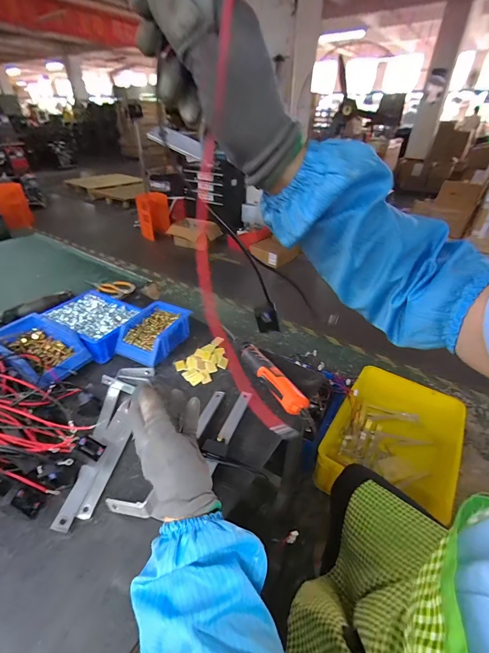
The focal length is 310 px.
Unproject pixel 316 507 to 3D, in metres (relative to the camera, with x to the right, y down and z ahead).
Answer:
(0.267, 0.670, 1.131)

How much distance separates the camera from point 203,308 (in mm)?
2409

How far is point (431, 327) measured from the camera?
298mm

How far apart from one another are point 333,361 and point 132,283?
4.245 feet

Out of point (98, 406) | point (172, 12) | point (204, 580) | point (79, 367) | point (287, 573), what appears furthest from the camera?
point (287, 573)

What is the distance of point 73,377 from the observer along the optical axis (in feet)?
2.010

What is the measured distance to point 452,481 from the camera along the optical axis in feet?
4.045

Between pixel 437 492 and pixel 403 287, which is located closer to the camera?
pixel 403 287

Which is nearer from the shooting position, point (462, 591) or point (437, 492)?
point (462, 591)

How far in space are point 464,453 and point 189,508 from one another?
1.502 meters

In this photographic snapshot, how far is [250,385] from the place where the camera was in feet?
2.029

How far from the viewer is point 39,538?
15.49 inches

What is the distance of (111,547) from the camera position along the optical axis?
0.383 metres

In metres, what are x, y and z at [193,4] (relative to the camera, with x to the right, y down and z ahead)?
(-0.032, -0.202, 0.192)

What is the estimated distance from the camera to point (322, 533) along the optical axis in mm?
1078

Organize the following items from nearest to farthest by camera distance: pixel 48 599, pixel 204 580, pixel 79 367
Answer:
pixel 204 580 < pixel 48 599 < pixel 79 367

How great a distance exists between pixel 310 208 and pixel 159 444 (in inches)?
10.46

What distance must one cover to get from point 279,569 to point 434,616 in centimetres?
90.5

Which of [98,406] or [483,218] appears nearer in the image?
[98,406]

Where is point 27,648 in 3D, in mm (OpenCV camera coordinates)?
(-226, 334, 317)

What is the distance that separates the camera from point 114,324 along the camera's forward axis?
0.703 m

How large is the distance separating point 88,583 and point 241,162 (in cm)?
48.6

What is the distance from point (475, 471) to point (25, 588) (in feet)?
5.097
